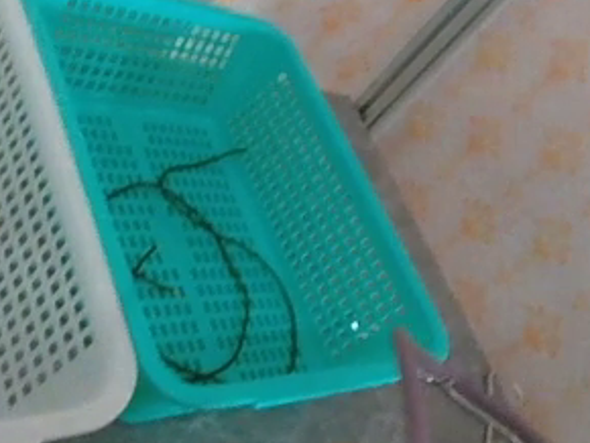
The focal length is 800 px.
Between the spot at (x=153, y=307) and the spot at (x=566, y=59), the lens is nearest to the spot at (x=153, y=307).
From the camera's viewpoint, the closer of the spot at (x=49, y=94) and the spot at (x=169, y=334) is the spot at (x=49, y=94).
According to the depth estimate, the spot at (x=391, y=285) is 62.2 cm from the camera.
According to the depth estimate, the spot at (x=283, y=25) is 82.8 cm from the camera.
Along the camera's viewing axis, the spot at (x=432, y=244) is 93.3 cm out.
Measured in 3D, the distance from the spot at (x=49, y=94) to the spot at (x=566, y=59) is 54.1 cm.
